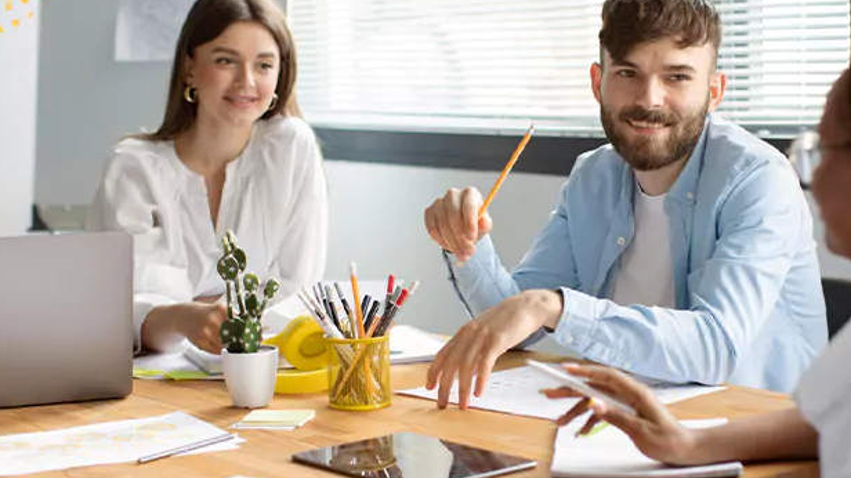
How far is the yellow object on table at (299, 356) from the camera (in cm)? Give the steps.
Edge pixels: (300, 315), (300, 394)
Real span across the line of sight ≈ 11.4 cm
Span in pixels = 394 - 315 = 79 px
Focal length ≈ 1270 px
Distance from the camera = focal length * real span / span in pixels = 1270 * 11.4 / 79 = 183.3 cm
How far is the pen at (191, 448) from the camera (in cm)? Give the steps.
Edge pixels: (136, 462), (235, 435)
Real span across the line of sight ≈ 11.6 cm
Span in pixels = sqrt((235 - 136)^2 + (462 - 435)^2) = 103 px
Distance from the camera = focal length * real span / span in pixels = 1270 * 11.6 / 103 = 143.0 cm
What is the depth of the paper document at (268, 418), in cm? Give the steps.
Edge pixels: (239, 420), (312, 419)
Real span across the line of sight ≈ 9.1 cm
Span in pixels = sqrt((312 - 239)^2 + (420 - 419)^2) = 73 px
Distance from the camera = focal length * real span / span in pixels = 1270 * 9.1 / 73 = 158.3 cm
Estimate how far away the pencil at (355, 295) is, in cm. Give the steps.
Edge pixels: (353, 262), (360, 338)
Real span across the line of sight ≈ 10.2 cm
Span in pixels = sqrt((360 - 353)^2 + (338 - 262)^2) = 76 px
Distance from the camera = focal length * real span / span in pixels = 1270 * 10.2 / 76 = 170.4 cm
